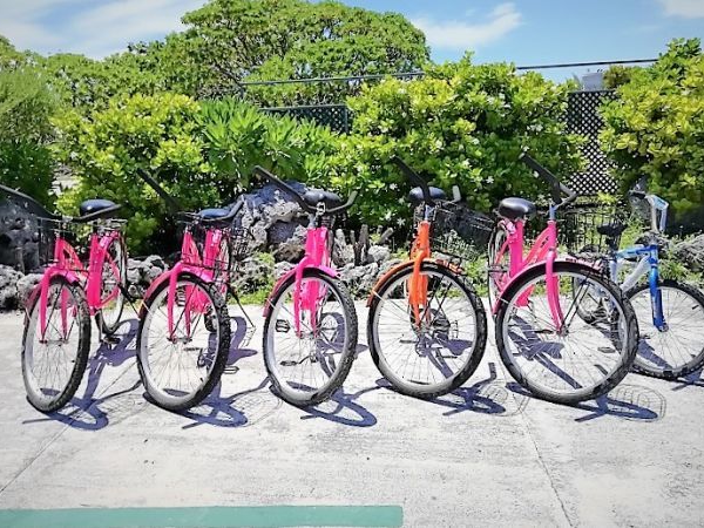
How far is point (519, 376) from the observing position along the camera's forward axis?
3.85m

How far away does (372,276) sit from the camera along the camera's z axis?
20.0 feet

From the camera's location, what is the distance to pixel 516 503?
2867mm

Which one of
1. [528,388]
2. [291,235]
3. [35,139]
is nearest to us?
[528,388]

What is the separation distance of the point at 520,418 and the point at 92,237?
8.87 ft

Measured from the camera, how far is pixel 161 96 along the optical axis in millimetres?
7489

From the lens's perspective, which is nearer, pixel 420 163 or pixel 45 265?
pixel 45 265

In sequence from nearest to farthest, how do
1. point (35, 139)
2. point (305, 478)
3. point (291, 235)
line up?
point (305, 478)
point (291, 235)
point (35, 139)

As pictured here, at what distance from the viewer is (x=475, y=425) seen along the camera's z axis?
11.8 feet

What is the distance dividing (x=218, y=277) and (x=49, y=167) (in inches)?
151

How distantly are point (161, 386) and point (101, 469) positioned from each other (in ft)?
3.11

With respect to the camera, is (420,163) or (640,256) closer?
(640,256)

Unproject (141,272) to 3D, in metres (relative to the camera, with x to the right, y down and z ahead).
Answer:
(-1.82, 0.08, 6.24)

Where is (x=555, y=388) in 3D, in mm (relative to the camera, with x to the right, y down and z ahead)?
(1138, 699, 4005)

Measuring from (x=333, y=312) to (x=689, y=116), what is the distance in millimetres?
4673

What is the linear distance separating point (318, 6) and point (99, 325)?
50.3 feet

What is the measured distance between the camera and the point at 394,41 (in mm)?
18381

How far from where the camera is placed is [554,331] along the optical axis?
3960 mm

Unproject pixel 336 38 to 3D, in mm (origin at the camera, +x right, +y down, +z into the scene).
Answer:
(-407, -5817, 18505)

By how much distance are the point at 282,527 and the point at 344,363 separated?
1.09 m

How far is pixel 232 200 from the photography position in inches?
291

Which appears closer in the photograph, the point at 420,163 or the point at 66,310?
the point at 66,310

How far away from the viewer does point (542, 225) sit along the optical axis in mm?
7629
